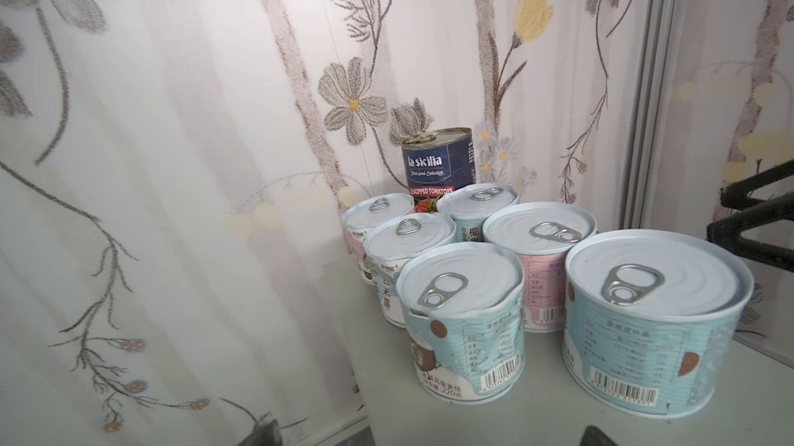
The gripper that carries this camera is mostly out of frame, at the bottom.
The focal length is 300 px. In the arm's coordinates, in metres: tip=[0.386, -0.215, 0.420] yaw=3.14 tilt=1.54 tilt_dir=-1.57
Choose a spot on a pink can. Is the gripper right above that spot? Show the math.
Pink can: pixel (539, 230)
Spot straight below the gripper: below the image
Offset right in the image: about 0.080 m
Offset up in the image: about 0.133 m
Image right, in the arm's axes = (cos(yaw), sin(yaw)) = (cos(3.14), sin(3.14)) = (-1.000, 0.002)
Image up, in the arm's axes = (-sin(yaw), cos(yaw)) = (-0.002, -1.000)
Move = offset right * image right + offset up * image up = 0.080 * (-1.000, 0.002) + 0.133 * (-0.002, -1.000) = (-0.080, -0.133) m
Goal = tip + move = (0.386, -0.215) + (-0.080, -0.133) = (0.306, -0.348) m
Length of the move = sqrt((-0.080)^2 + (-0.133)^2) = 0.155 m
Lined up (within 0.02 m)? 0.155 >= 0.02, so no
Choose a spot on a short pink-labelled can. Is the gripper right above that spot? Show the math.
Short pink-labelled can: pixel (376, 209)
Spot straight below the gripper: below the image
Offset right in the image: about -0.047 m
Offset up in the image: about 0.232 m
Image right, in the arm's axes = (cos(yaw), sin(yaw)) = (cos(3.14), sin(3.14)) = (-1.000, 0.002)
Image up, in the arm's axes = (-sin(yaw), cos(yaw)) = (-0.002, -1.000)
Move = offset right * image right + offset up * image up = -0.047 * (-1.000, 0.002) + 0.232 * (-0.002, -1.000) = (0.047, -0.232) m
Goal = tip + move = (0.386, -0.215) + (0.047, -0.232) = (0.433, -0.447) m
Length of the move = sqrt(0.047^2 + (-0.232)^2) = 0.237 m
Lined up (within 0.02 m)? 0.237 >= 0.02, so no
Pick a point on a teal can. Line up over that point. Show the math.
Teal can: pixel (460, 284)
Spot straight below the gripper: below the image
Offset right in the image: about 0.020 m
Offset up in the image: about 0.085 m
Image right, in the arm's axes = (cos(yaw), sin(yaw)) = (cos(3.14), sin(3.14)) = (-1.000, 0.002)
Image up, in the arm's axes = (-sin(yaw), cos(yaw)) = (-0.002, -1.000)
Move = offset right * image right + offset up * image up = 0.020 * (-1.000, 0.002) + 0.085 * (-0.002, -1.000) = (-0.020, -0.085) m
Goal = tip + move = (0.386, -0.215) + (-0.020, -0.085) = (0.366, -0.300) m
Length of the move = sqrt((-0.020)^2 + (-0.085)^2) = 0.087 m
Already lined up (within 0.02 m)? 0.087 >= 0.02, so no
